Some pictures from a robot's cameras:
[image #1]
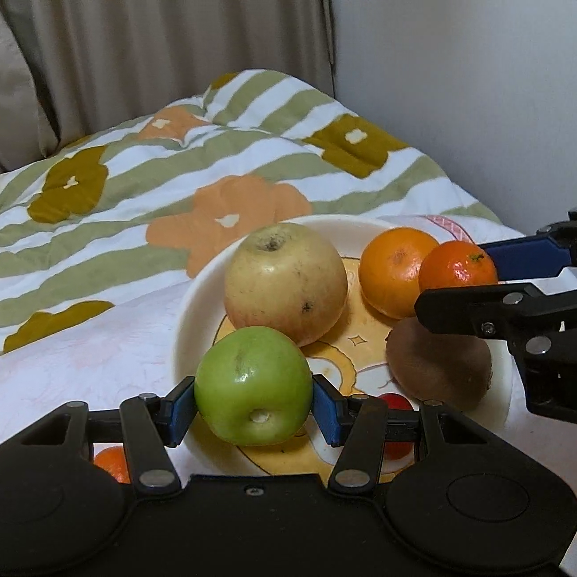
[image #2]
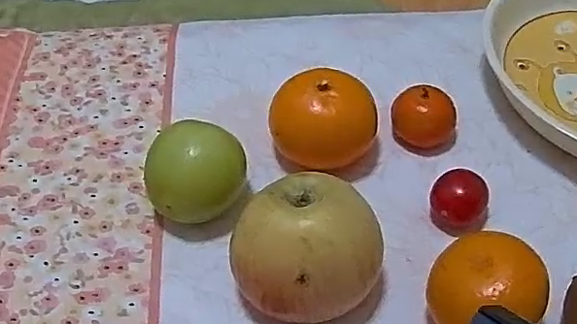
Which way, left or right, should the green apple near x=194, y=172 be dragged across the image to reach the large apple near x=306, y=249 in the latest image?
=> right
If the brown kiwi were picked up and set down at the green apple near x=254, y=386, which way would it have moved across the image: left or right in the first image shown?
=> left
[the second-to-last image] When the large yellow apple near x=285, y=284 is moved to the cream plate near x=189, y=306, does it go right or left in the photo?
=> left
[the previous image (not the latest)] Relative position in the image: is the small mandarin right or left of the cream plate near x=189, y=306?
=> right
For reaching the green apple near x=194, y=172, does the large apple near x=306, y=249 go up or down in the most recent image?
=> up
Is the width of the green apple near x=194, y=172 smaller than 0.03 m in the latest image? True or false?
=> false
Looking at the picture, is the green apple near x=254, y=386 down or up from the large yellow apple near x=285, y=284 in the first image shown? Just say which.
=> down
